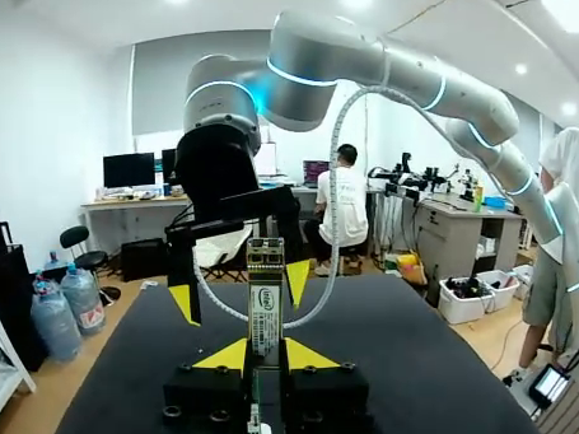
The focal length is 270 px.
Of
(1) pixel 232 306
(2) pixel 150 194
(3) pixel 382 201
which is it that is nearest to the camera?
(1) pixel 232 306

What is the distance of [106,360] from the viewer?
0.329 m

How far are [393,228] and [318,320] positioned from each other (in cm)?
217.9

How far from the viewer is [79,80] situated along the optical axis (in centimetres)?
182.2

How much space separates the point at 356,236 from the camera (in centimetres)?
205.0

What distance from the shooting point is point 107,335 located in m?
1.353

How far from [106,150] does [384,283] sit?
3.138m

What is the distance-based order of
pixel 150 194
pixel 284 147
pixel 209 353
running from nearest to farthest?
pixel 209 353
pixel 150 194
pixel 284 147

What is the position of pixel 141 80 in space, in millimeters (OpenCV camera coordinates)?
(-1693, -1674, 2538)

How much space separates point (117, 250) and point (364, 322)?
10.127ft

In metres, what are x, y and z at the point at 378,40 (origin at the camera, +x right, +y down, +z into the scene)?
(0.119, -0.229, 0.277)

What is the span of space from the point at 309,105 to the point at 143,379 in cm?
46.9

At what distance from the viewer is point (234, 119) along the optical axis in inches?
11.07

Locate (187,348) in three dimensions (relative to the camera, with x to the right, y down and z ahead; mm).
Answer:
(-175, 227, 401)

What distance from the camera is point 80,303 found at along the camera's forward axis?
124.7 centimetres

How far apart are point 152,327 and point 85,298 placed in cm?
135.1

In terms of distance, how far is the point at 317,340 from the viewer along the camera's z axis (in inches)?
17.33

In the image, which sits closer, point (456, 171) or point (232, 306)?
point (232, 306)

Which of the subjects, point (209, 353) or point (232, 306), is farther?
point (232, 306)

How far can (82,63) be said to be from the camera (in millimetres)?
1793

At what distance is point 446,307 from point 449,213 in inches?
26.07

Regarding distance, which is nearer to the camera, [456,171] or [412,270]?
[412,270]

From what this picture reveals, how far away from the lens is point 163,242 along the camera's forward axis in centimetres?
253.2
